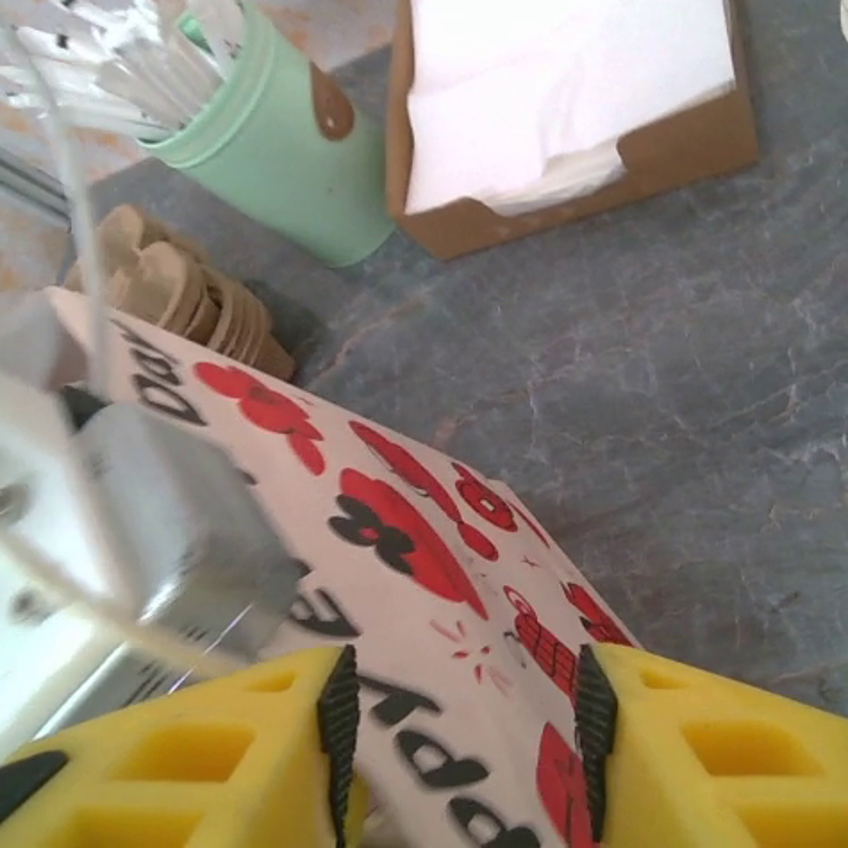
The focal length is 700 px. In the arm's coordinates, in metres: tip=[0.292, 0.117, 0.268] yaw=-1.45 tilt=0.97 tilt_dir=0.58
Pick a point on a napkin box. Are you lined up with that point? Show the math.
Napkin box: at (575, 91)
Going straight down, the gripper lands at: (792, 682)
Offset right in the image ≈ -0.053 m
Offset up in the image ≈ 0.309 m
Image right, in the arm's axes = (cos(yaw), sin(yaw)) = (cos(-1.45), sin(-1.45)) = (0.121, -0.993)
Image up, in the arm's axes = (-sin(yaw), cos(yaw)) = (0.993, 0.121)
Move = offset right × image right + offset up × image up = -0.053 × (0.121, -0.993) + 0.309 × (0.993, 0.121) = (0.300, 0.090) m
Target = tip + move = (0.292, 0.117) + (0.300, 0.090) = (0.592, 0.207) m
Distance to move = √(0.300² + 0.090²) = 0.313 m
Lined up (within 0.02 m)? 0.313 ≥ 0.02, so no
